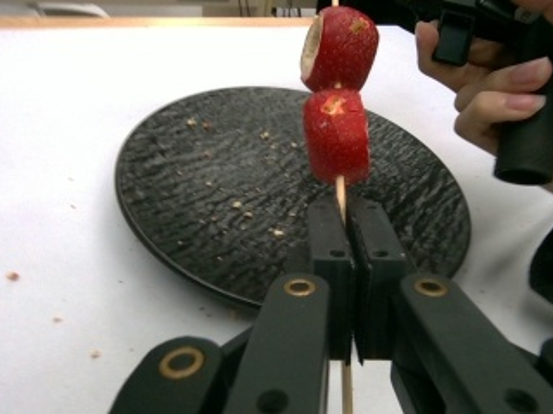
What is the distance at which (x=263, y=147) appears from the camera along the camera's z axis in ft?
0.854

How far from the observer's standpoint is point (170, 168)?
0.723 ft

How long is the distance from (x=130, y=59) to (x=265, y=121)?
0.160 m

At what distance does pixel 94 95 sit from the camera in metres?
0.296

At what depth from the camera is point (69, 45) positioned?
1.161 feet

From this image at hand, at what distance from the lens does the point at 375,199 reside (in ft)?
0.775

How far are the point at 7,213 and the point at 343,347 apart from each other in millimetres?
195

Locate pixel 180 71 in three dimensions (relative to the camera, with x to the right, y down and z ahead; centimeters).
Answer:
(-8.7, -12.4, 34.8)

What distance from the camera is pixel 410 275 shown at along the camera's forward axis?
0.072 metres

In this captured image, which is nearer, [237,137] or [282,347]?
[282,347]

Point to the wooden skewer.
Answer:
(339, 190)

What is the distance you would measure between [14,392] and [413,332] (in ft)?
0.480

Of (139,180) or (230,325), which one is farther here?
(139,180)

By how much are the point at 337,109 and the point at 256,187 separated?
0.130 metres

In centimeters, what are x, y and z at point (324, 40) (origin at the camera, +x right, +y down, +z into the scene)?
(1.4, -4.9, 10.9)

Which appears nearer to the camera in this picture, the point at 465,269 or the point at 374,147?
the point at 465,269

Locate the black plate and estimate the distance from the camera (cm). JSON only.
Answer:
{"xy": [196, 214], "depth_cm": 19.8}

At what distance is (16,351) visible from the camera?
5.92 inches

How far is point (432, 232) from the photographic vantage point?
21.0cm
